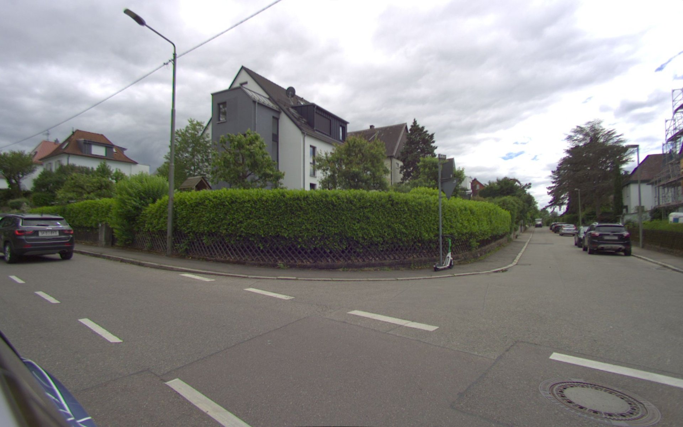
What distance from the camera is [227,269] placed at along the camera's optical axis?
10.5 metres

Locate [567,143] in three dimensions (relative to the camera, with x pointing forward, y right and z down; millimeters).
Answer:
(61716, 40312, -11563)

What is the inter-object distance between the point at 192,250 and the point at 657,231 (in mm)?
24333

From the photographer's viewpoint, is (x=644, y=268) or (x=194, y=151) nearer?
(x=644, y=268)

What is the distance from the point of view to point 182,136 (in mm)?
26689

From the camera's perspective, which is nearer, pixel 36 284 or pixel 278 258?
pixel 36 284

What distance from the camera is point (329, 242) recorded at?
11.2m

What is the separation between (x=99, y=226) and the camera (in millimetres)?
16733

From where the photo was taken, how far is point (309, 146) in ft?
88.9

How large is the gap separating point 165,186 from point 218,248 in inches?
221

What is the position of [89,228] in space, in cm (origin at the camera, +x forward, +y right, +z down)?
(1886, -1311, 83)

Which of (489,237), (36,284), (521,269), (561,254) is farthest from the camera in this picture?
(561,254)

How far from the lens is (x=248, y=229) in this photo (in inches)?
444

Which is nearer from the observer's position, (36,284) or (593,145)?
(36,284)

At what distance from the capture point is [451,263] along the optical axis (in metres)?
12.3

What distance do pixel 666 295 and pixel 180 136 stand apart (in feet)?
92.2

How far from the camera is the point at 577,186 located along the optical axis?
59.5 m

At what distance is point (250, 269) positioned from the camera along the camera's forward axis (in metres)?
10.7

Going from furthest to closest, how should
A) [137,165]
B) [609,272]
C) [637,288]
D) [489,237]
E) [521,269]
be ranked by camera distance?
[137,165], [489,237], [521,269], [609,272], [637,288]

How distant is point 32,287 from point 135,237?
25.8 ft

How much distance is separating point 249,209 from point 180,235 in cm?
376

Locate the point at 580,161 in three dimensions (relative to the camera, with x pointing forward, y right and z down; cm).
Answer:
(5707, 3926, -793)

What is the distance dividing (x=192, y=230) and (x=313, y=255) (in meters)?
4.53
